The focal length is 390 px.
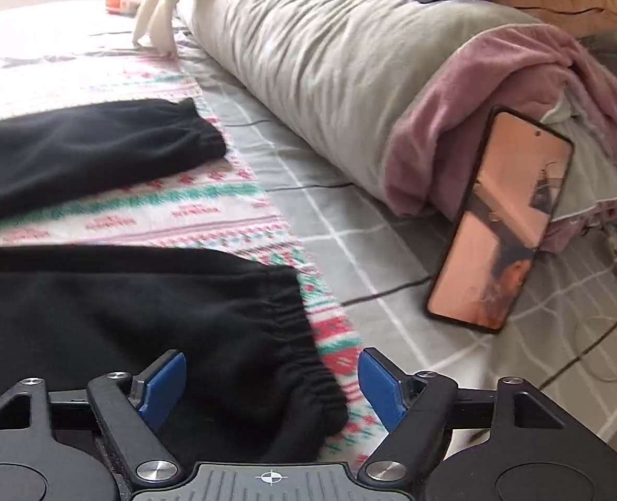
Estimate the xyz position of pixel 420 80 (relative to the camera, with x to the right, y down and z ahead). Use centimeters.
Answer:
(8.8, -13.1, 27.4)

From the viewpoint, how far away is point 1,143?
12.33 inches

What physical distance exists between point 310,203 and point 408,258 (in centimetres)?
10.2

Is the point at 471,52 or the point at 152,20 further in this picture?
the point at 152,20

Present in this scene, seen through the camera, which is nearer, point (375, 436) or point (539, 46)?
point (375, 436)

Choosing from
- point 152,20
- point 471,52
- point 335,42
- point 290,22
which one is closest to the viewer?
point 471,52

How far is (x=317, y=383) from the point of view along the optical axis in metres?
0.203

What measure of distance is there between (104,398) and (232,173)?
0.316 meters

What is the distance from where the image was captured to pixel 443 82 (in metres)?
0.256

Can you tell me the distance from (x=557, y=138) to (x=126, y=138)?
0.373 metres

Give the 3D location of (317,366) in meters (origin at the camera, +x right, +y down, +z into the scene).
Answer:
(0.006, 0.064, 0.210)

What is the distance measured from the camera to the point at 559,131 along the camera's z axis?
0.255m

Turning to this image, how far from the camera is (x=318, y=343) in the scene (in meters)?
0.247

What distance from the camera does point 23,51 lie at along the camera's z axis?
0.577 meters

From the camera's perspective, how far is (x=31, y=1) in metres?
1.541

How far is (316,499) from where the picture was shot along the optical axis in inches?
2.01

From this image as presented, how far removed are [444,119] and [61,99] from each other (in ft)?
1.562

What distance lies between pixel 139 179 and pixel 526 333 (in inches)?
14.63

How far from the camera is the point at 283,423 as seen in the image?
0.627 ft

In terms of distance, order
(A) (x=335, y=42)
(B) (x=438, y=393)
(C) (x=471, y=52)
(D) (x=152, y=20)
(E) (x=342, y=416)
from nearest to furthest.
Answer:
(B) (x=438, y=393) → (E) (x=342, y=416) → (C) (x=471, y=52) → (A) (x=335, y=42) → (D) (x=152, y=20)

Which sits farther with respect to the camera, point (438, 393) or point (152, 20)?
point (152, 20)

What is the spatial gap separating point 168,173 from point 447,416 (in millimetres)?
330

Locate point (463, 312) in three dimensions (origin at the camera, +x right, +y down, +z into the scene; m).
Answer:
(0.121, 0.047, 0.284)
